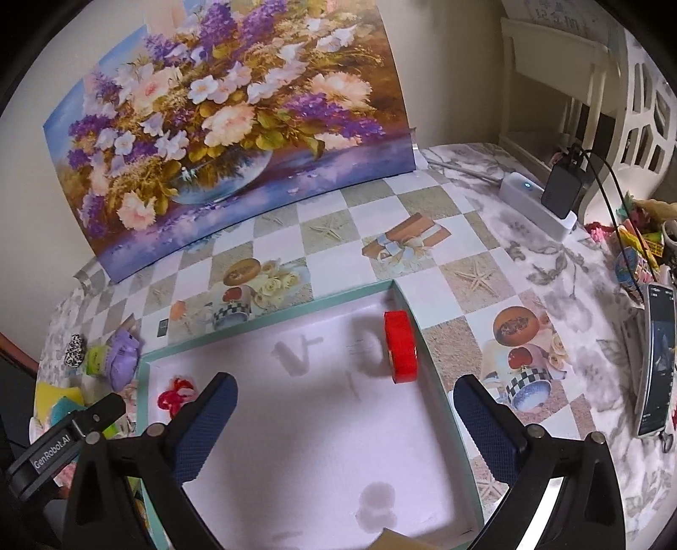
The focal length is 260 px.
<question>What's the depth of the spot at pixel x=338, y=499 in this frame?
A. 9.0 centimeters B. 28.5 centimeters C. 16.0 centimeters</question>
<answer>C.</answer>
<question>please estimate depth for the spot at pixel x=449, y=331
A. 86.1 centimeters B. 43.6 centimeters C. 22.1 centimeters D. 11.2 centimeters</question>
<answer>C.</answer>
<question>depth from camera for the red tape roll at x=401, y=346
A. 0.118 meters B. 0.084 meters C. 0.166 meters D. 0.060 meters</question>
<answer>C.</answer>
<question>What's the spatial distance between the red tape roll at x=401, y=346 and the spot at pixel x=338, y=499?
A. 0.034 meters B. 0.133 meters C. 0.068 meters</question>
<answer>B.</answer>
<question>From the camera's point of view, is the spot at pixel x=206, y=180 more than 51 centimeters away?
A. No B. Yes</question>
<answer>A.</answer>
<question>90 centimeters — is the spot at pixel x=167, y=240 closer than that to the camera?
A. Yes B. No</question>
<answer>A.</answer>
